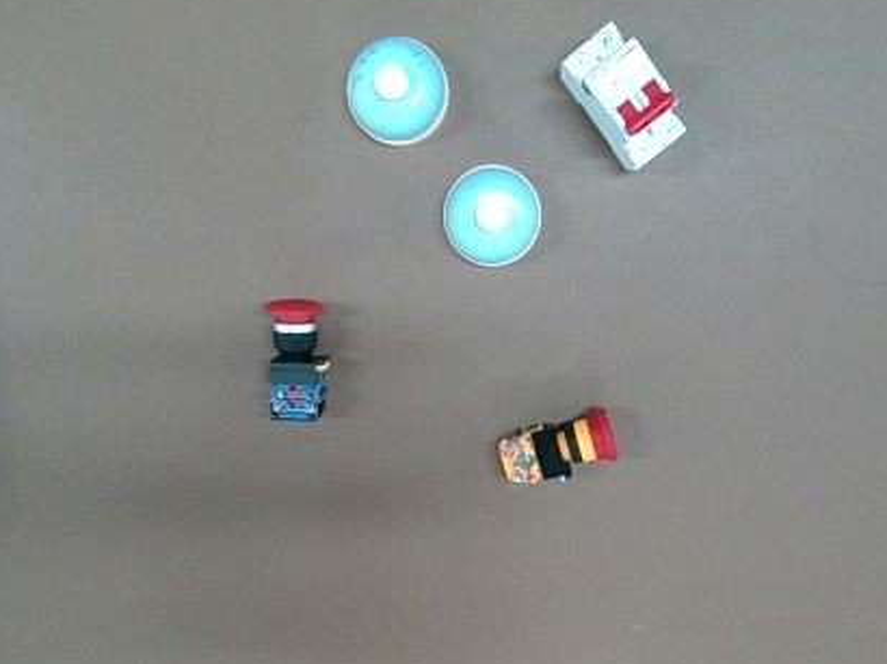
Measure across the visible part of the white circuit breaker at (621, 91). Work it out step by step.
Actual size ≈ 7.5 cm
Opposite edges: (587, 44), (664, 149)
Apparent size = √((664 - 587)² + (149 - 44)²) = 130 px
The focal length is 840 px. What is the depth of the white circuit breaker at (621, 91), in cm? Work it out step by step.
Distance from the camera = focal length · actual size / apparent size = 840 · 7.5 / 130 = 48.5 cm
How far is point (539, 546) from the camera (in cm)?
61.2
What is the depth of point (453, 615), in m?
0.627
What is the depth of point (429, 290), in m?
0.566
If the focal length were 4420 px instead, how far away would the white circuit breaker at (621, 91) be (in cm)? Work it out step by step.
Distance from the camera = focal length · actual size / apparent size = 4420 · 7.5 / 130 = 255.0 cm
